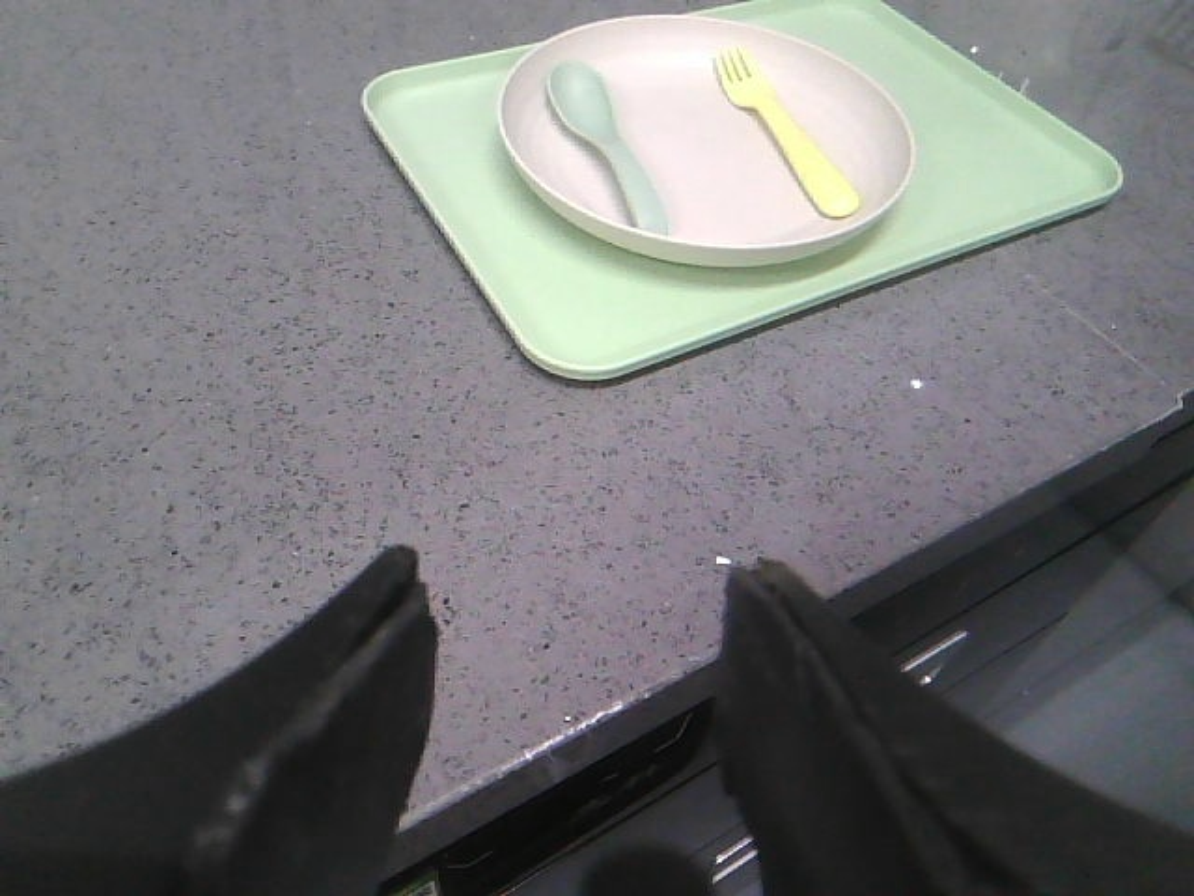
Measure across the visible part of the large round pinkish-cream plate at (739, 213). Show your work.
True size ≈ 21.6 cm
Edge pixels: (498, 111), (911, 171)
Size in pixels = √((911 - 498)² + (171 - 111)²) = 417 px
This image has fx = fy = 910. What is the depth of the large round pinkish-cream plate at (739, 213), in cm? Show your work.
Depth = focal length · true size / size in pixels = 910 · 21.6 / 417 = 47.1 cm
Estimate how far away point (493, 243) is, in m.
0.453
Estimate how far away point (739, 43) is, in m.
0.567
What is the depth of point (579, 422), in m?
0.385
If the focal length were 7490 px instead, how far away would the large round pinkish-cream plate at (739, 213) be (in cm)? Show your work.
Depth = focal length · true size / size in pixels = 7490 · 21.6 / 417 = 388.0 cm
